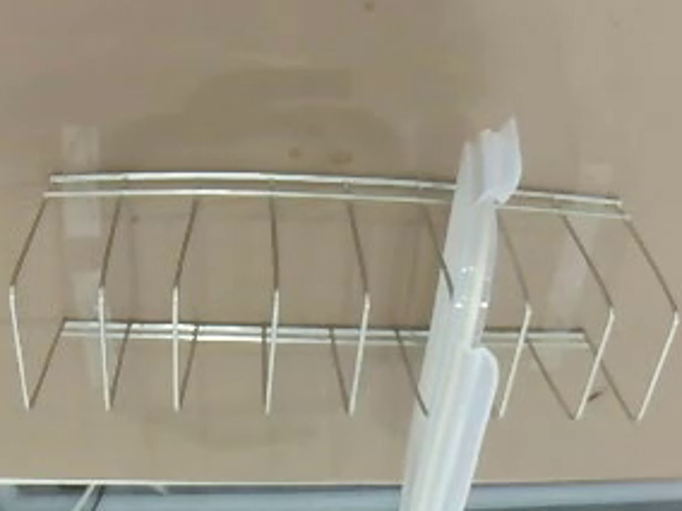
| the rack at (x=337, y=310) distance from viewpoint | 48.2 cm |
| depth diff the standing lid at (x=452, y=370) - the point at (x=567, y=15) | -10.4 cm |
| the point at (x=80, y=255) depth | 45.3 cm |
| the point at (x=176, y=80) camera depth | 41.3 cm |
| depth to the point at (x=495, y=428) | 53.3 cm |
